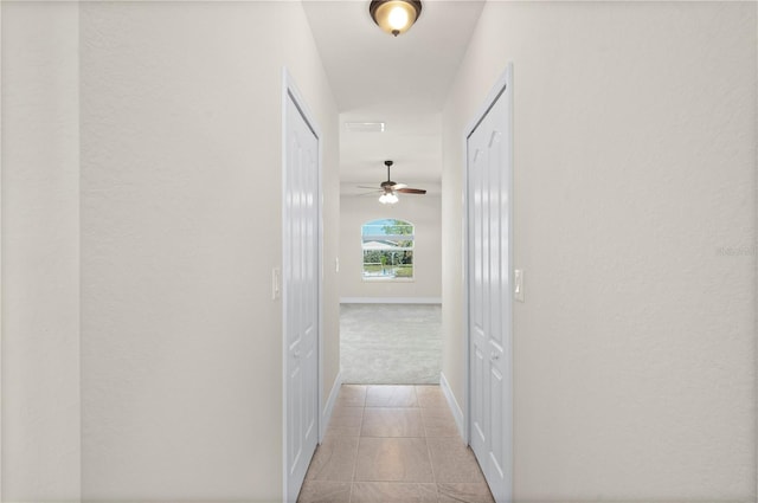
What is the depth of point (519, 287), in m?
1.588
